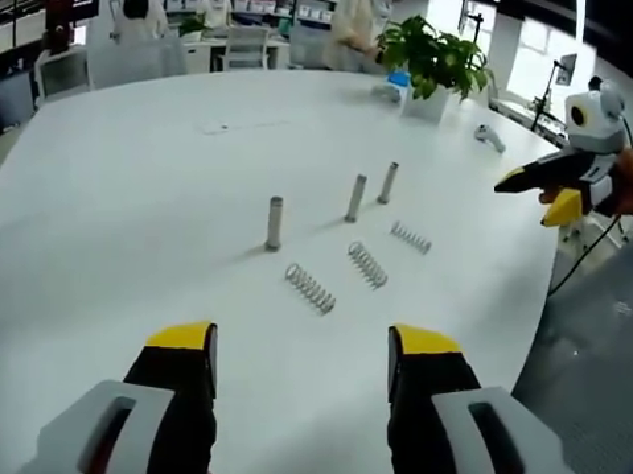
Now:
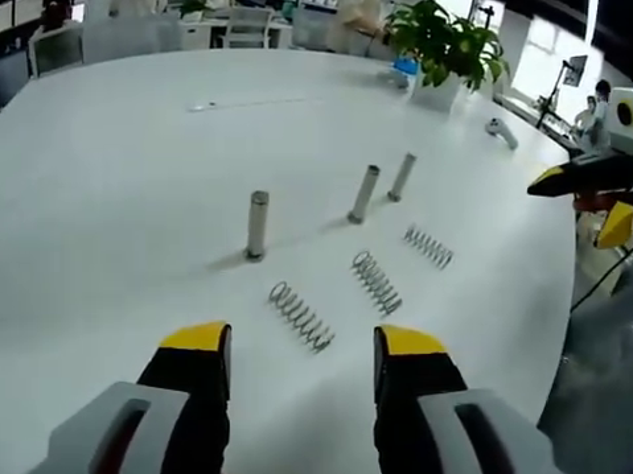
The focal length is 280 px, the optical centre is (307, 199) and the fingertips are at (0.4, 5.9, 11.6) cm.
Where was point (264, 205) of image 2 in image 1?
[280, 207]
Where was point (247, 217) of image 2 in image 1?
[267, 217]
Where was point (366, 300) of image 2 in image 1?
[360, 277]
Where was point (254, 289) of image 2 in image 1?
[272, 272]
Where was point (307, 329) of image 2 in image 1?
[315, 297]
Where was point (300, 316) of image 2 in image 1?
[310, 288]
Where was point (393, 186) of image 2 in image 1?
[381, 192]
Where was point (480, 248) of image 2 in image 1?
[462, 240]
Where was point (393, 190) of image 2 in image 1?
[382, 195]
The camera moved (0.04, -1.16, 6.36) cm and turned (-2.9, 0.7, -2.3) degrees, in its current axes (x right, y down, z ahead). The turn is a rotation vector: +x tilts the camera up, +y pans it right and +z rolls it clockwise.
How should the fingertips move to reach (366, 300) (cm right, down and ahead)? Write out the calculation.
In image 1: (360, 277)
Lens distortion: too large to triangulate
Estimated depth: about 19.4 cm
Right of the camera: about 4.4 cm
Down from the camera: about 7.4 cm
From the fingertips = (right, down, depth) - fingertips = (4.4, 7.4, 19.4) - (0.4, 5.9, 11.6) = (4.0, 1.5, 7.8) cm
Between the fingers? no
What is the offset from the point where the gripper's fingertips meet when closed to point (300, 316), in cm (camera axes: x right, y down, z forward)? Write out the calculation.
In image 1: (310, 288)
Lens distortion: too large to triangulate
Estimated depth: about 17.4 cm
Right of the camera: about -0.5 cm
Down from the camera: about 7.7 cm
From the fingertips = (right, down, depth) - fingertips = (-0.5, 7.7, 17.4) - (0.4, 5.9, 11.6) = (-0.9, 1.8, 5.8) cm
Between the fingers? no
